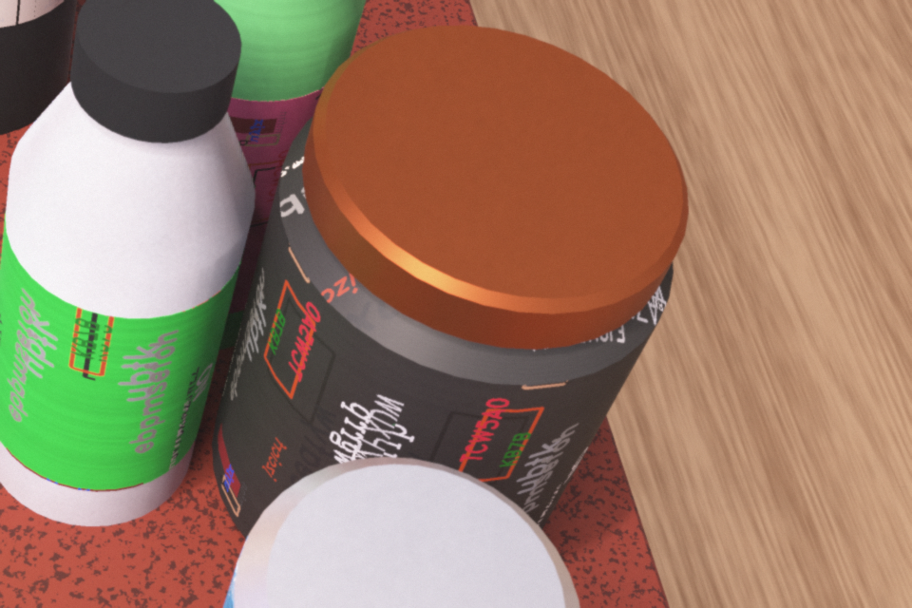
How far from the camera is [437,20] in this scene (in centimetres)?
54.1

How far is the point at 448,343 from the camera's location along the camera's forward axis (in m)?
0.326

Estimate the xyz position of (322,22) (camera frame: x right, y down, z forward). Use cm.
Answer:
(-2.8, -5.9, 36.0)

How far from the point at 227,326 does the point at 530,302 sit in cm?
13.4

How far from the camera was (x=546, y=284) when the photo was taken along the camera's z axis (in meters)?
0.320

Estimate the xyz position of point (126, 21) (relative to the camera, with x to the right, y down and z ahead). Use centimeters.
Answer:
(-6.0, -5.2, 31.3)

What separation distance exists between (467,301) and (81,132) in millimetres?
78

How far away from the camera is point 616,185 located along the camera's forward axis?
341 millimetres

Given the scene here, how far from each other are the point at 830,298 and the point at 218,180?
1.191 metres

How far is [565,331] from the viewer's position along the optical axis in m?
0.324

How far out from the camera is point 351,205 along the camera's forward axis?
32.0 centimetres

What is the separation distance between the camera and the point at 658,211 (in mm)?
340

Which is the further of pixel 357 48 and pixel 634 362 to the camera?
pixel 357 48

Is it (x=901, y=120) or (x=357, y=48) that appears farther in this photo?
(x=901, y=120)

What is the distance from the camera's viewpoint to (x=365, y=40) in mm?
526

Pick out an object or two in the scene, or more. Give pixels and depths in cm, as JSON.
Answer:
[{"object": "jar", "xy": [451, 271], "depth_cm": 31.6}]

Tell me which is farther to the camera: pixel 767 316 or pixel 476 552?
pixel 767 316

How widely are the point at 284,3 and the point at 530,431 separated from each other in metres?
0.101
